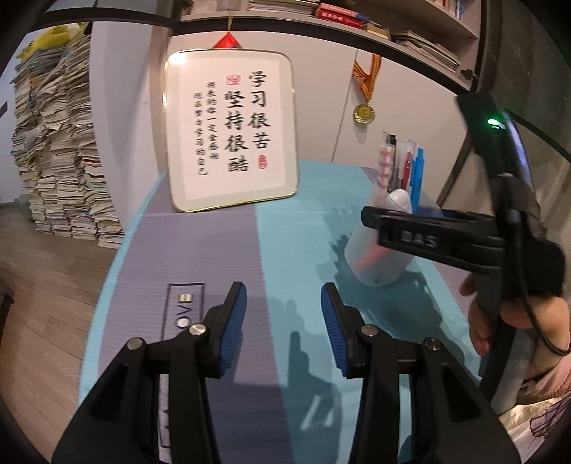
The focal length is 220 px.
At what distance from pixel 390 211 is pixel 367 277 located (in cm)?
8.1

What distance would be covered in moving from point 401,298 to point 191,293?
23.0cm

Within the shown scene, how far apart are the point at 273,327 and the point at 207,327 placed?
0.390 feet

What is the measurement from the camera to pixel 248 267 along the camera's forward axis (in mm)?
230

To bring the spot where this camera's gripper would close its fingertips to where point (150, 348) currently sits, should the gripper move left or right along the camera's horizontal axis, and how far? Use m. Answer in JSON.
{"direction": "left", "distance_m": 0.053}

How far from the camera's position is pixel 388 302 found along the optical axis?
0.711ft

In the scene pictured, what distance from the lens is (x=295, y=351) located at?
6.64 inches

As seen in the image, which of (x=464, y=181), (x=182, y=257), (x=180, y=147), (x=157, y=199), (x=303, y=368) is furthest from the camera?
(x=464, y=181)

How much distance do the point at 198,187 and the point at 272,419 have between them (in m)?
0.274

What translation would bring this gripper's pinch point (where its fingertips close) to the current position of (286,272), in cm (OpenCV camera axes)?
(0.0, 0.7, 10.2)

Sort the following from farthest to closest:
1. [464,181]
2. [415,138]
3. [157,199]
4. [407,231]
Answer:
[464,181], [415,138], [157,199], [407,231]

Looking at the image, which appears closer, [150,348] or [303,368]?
[150,348]

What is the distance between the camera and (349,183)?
407mm

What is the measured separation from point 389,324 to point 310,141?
1.814ft

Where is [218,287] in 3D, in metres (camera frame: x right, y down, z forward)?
(-0.068, 0.054, 0.205)

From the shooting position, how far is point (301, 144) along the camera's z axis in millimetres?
611

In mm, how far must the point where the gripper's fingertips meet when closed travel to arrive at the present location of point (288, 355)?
77

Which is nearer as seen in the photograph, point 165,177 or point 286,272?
point 286,272

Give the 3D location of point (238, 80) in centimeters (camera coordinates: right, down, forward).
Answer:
(-6.7, -21.4, 24.8)

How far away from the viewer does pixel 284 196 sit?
330mm

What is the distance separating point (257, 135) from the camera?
0.285 meters

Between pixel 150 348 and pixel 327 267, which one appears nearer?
pixel 150 348

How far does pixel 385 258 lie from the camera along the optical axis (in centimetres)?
18.6

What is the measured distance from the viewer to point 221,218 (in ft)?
0.920

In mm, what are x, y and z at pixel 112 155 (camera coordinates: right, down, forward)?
(-533, -237, 482)

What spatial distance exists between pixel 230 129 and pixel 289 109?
97 millimetres

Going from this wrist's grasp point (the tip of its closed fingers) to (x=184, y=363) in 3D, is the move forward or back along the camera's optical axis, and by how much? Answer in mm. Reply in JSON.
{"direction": "back", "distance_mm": 74}
